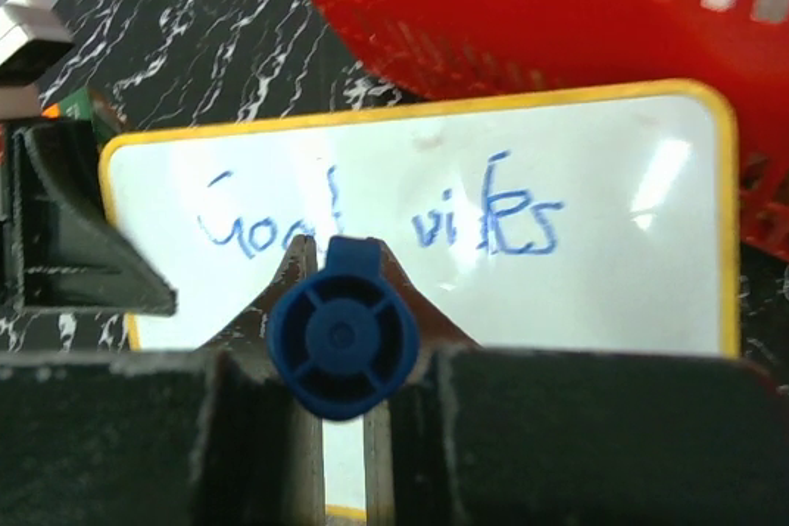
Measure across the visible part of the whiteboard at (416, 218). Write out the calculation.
True size ~ 29.6 cm
Edges: (109, 218), (735, 218)
Size in pixels = 735 - 109 = 626 px
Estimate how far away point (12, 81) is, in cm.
30.3
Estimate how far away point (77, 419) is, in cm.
3.3
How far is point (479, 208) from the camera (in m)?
0.250
